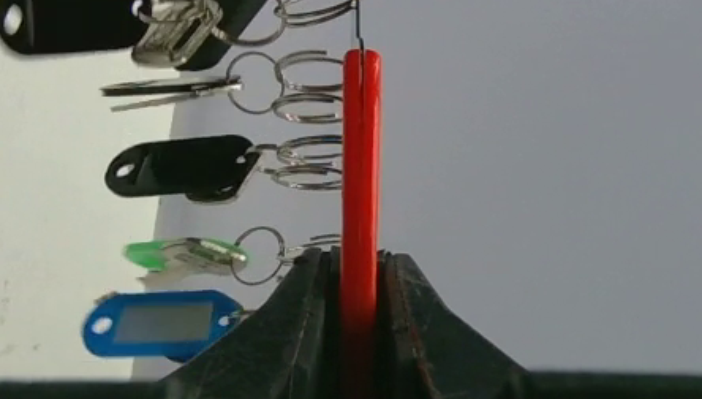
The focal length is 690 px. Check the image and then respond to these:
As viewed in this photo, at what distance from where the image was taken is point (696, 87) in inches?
27.18

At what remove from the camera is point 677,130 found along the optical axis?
0.685 m

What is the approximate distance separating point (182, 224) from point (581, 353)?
1.539 feet

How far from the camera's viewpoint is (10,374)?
56.7 centimetres

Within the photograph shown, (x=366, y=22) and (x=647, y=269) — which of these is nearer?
(x=647, y=269)

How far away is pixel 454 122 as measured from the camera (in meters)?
0.760

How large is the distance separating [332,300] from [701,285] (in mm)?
622

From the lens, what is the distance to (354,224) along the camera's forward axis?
11.4cm

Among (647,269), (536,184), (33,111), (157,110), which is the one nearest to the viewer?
(33,111)

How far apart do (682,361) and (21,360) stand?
22.92 inches

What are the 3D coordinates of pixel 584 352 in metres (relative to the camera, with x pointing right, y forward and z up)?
(0.224, 0.655, -0.146)

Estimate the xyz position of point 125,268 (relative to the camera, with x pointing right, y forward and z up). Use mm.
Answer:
(-236, 728, -72)

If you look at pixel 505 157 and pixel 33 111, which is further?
pixel 505 157

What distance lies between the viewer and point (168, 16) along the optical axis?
0.601 ft

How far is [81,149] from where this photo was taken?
654 millimetres

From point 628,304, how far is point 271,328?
2.056 feet

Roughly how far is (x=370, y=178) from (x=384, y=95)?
0.692 metres

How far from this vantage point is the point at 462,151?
74.8cm

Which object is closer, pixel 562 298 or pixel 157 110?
pixel 562 298

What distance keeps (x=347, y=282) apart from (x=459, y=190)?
634 millimetres

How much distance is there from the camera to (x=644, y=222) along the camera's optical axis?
670mm

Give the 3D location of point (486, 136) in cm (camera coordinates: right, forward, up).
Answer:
(14.8, 74.4, 6.8)

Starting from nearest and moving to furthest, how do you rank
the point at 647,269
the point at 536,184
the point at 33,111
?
the point at 33,111, the point at 647,269, the point at 536,184
